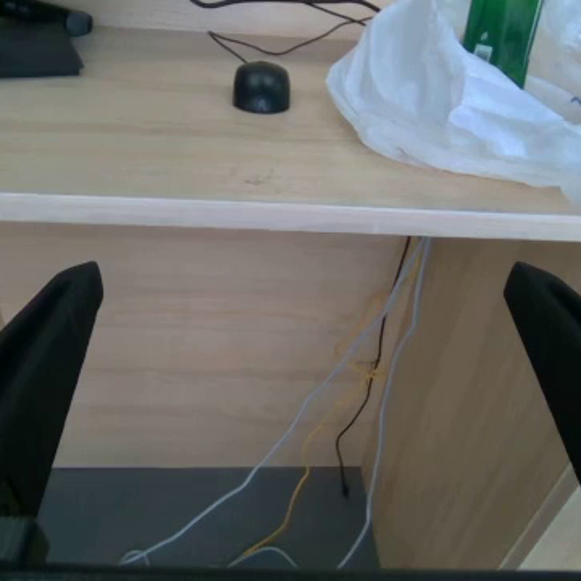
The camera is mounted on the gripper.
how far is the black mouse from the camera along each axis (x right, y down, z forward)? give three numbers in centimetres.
(-0.5, -19.5, 45.0)
